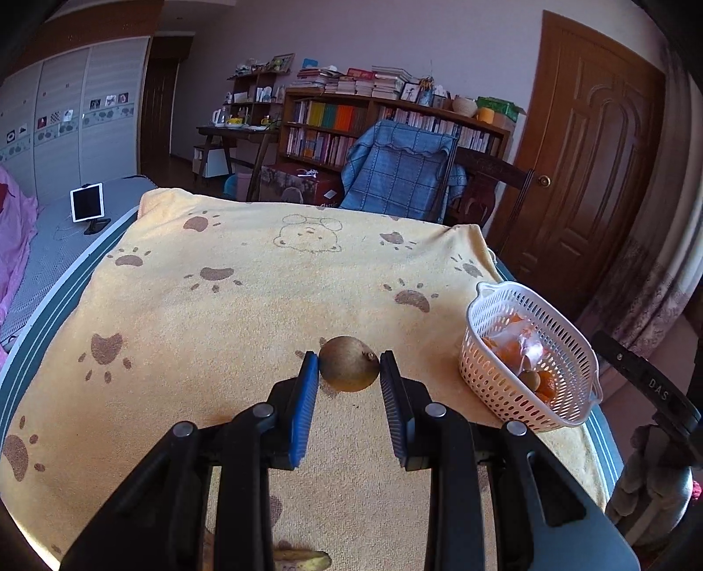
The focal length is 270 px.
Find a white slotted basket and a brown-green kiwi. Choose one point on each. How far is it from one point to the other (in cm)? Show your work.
White slotted basket: pixel (570, 357), depth ≈ 23.9 cm
Brown-green kiwi: pixel (350, 367), depth ≈ 12.0 cm
Gap across the image ≈ 27.2 cm
Depth gap = 23.9 - 12.0 = 11.9 cm
Total distance = √(gap across the image² + depth gap²) = √(27.2² + 11.9²) = 29.7 cm
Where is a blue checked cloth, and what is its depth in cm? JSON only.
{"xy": [396, 163], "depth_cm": 124.3}
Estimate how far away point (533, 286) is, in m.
1.359
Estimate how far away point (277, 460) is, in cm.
6.4
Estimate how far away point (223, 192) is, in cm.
252.2
